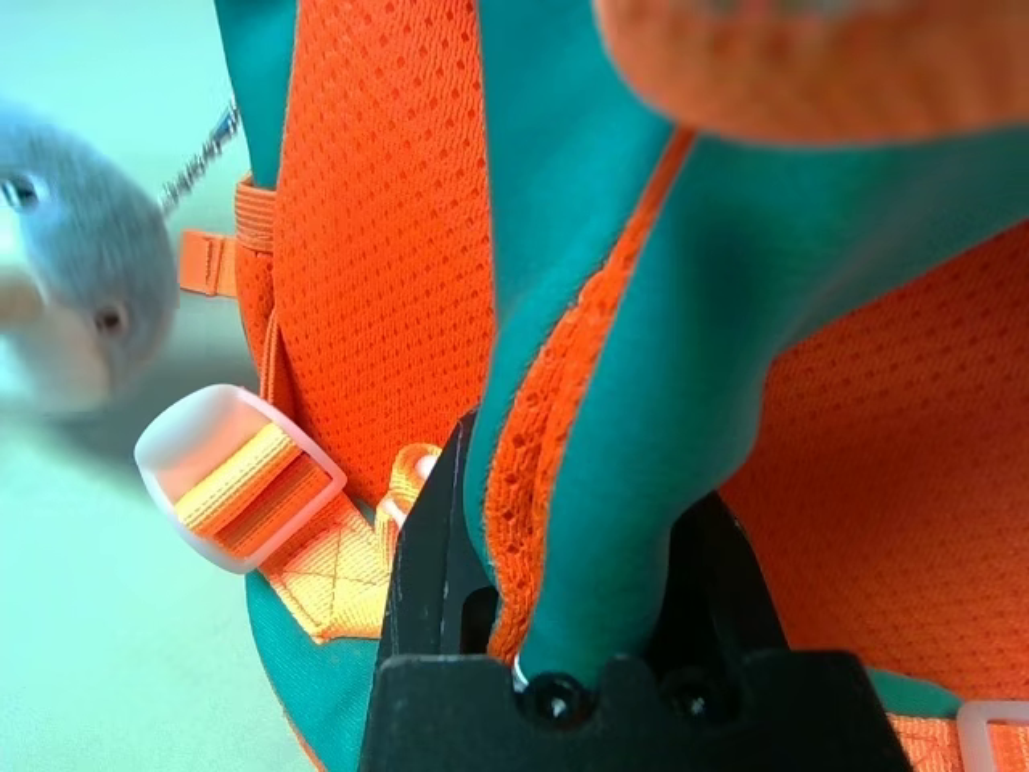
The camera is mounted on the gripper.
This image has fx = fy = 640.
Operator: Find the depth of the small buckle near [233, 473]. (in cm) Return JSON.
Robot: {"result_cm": 12.8}
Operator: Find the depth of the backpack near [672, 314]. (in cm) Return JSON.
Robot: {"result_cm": 5.6}
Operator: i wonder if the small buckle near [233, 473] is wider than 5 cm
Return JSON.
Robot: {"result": false}
